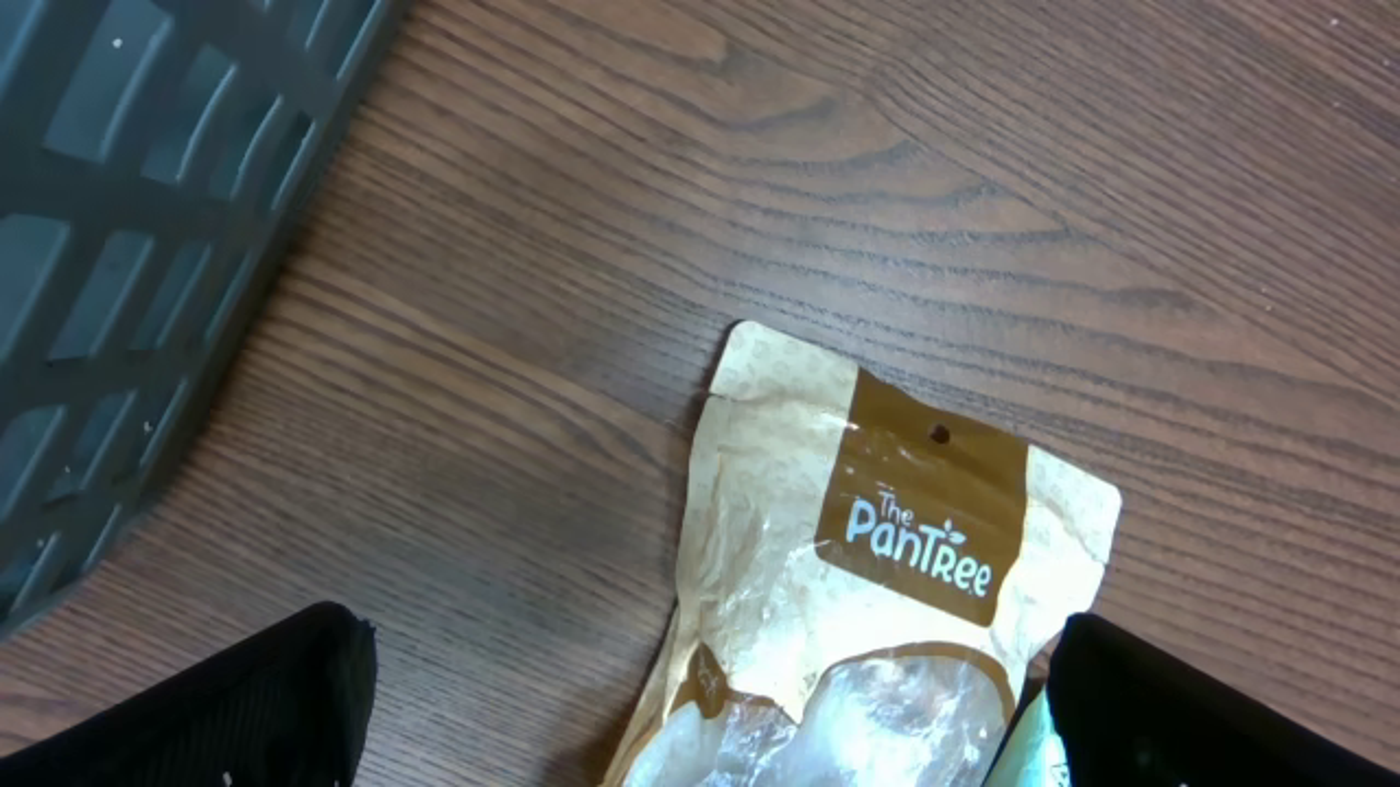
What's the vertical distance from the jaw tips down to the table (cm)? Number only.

14.3

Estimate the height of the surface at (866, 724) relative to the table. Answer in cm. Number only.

2.9

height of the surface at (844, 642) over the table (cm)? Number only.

3.3

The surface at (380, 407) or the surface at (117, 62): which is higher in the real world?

surface at (117, 62)

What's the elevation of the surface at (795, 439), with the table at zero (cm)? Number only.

2.3

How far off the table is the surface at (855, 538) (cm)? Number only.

3.2

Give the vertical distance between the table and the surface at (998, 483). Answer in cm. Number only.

1.5

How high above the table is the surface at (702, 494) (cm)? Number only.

2.0

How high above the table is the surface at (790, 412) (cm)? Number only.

1.9

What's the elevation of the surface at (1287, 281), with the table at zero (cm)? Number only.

0.0

